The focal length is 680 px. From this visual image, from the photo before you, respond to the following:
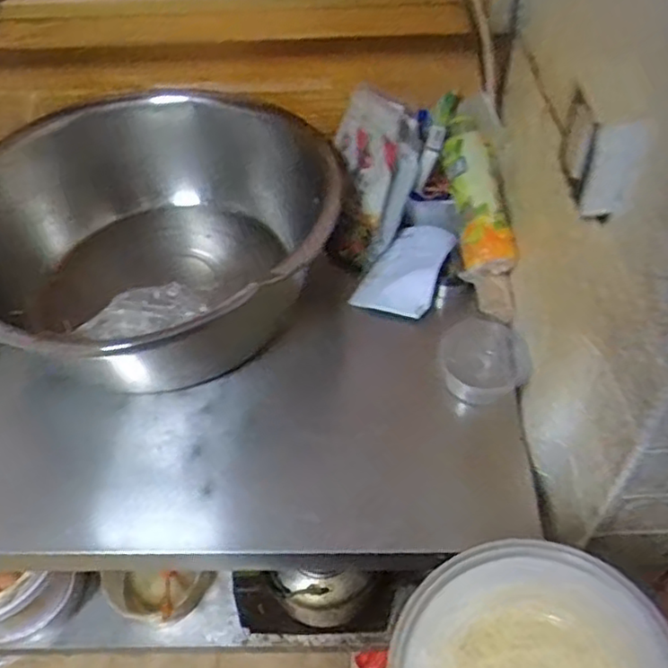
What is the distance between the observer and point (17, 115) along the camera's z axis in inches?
40.42

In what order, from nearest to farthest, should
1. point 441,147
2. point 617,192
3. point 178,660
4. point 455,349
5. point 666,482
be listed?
point 617,192 → point 666,482 → point 455,349 → point 441,147 → point 178,660

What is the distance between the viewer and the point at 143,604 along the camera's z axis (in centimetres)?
127.3

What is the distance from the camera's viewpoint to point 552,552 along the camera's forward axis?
42.6 centimetres

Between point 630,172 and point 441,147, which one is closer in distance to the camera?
point 630,172

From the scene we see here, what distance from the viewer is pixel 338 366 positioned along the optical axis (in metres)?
1.087

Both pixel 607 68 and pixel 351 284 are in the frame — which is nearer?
pixel 607 68

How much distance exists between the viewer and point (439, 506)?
3.088 feet

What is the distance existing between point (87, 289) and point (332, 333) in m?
0.362

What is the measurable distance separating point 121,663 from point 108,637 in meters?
0.172

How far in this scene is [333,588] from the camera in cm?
112.3

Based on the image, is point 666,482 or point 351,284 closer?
point 666,482

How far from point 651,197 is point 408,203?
0.511m

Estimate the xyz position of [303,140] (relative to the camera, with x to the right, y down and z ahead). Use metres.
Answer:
(-0.041, -0.257, 0.897)

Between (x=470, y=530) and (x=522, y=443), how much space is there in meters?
0.214

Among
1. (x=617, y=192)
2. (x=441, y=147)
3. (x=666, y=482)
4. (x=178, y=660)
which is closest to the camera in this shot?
(x=617, y=192)

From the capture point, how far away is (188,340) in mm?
810

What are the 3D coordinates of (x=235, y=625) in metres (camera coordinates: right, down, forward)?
(-0.180, 0.534, 1.239)

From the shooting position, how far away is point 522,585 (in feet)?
1.411

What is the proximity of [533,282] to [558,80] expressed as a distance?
0.842 feet

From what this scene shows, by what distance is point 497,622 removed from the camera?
0.436m

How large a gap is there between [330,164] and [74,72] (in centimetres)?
42.4

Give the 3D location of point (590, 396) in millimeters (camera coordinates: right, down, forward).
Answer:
(234, 57, 618)
